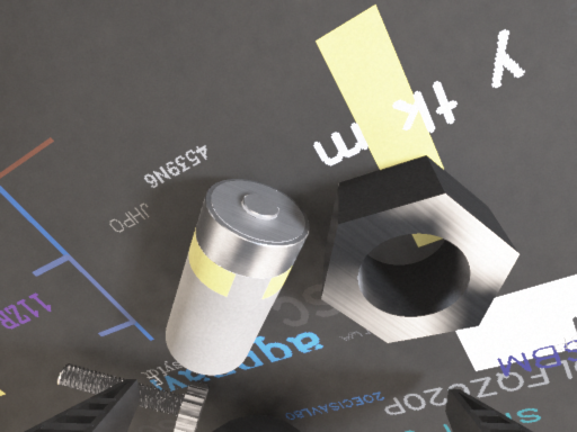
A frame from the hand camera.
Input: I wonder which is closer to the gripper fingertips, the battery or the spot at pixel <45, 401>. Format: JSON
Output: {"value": "battery"}
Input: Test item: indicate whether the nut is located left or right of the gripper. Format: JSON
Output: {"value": "right"}
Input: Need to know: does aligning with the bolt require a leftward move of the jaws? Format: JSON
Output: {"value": true}
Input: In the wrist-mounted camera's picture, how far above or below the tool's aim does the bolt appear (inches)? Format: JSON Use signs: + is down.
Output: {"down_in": 0.5}
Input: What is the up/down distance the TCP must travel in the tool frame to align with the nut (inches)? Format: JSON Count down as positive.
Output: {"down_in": -1.8}
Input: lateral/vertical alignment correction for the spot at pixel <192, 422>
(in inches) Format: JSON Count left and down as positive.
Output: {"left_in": 1.4, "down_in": 0.7}
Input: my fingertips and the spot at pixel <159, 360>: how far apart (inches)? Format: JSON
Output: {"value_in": 2.2}
